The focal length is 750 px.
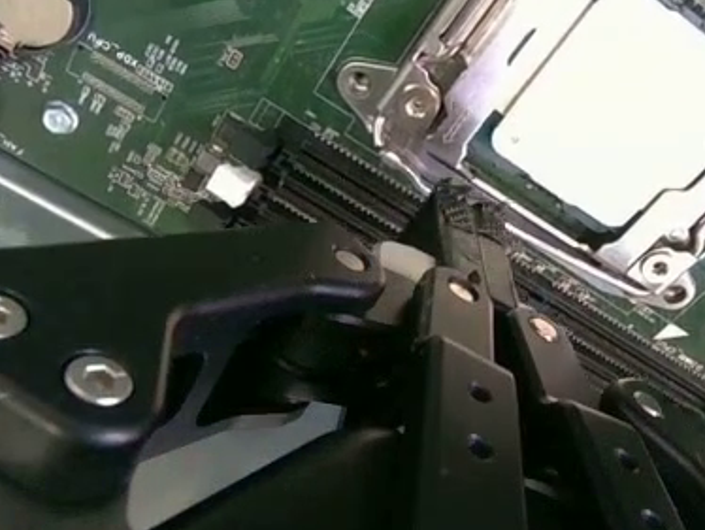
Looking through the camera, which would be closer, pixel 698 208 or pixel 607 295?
pixel 698 208

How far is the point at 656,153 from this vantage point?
156 mm

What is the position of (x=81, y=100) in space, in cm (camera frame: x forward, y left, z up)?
(17.3, 6.1, 3.7)

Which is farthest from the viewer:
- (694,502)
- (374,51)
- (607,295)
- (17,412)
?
(607,295)

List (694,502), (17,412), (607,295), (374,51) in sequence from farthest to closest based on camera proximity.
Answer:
(607,295), (374,51), (694,502), (17,412)

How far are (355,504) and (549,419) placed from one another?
0.036 metres

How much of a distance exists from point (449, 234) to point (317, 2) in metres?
0.056

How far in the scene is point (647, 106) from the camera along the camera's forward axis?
0.150 metres

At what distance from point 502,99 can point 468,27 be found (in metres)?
0.016

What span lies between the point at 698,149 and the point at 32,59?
146mm

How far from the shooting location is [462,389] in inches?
3.56

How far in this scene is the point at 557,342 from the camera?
122 mm

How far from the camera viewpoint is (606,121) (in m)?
0.152

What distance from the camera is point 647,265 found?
171 mm

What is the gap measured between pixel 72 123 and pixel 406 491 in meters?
0.134

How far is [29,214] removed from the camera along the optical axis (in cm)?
17.7

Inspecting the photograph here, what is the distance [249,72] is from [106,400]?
0.357 feet

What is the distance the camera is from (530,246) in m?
0.178

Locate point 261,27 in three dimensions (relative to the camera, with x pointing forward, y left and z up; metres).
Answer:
(0.159, 0.019, 0.050)

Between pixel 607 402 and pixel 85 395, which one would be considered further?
pixel 607 402

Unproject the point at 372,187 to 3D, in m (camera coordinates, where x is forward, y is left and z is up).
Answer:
(0.172, -0.005, 0.018)

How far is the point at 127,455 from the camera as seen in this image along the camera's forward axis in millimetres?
70

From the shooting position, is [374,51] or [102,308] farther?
[374,51]
